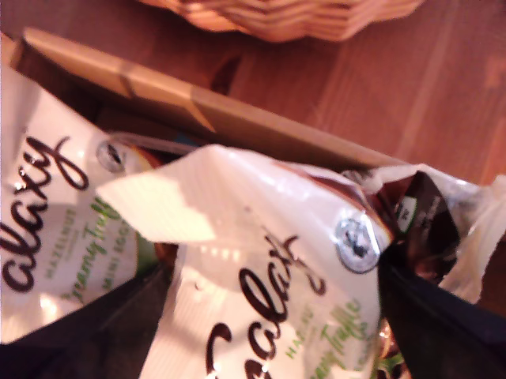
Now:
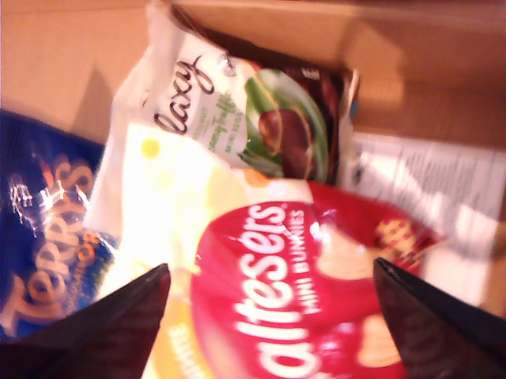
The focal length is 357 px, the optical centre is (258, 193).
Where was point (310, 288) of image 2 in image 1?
out of view
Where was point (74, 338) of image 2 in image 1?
on the gripper
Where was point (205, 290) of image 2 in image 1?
out of view
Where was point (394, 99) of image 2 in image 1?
hidden
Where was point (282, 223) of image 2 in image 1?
out of view
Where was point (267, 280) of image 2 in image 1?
out of view
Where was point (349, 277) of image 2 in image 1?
out of view
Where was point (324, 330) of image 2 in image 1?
out of view
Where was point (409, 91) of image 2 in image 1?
hidden
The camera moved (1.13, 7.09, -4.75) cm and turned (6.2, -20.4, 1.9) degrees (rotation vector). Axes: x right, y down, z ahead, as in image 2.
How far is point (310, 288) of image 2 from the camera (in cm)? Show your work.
Match in image 1: out of view, so can't triangulate
Estimated depth ≈ 15.2 cm
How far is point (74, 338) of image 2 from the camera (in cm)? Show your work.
Match in image 1: it moves with the camera, so can't triangulate
Estimated depth ≈ 8.2 cm
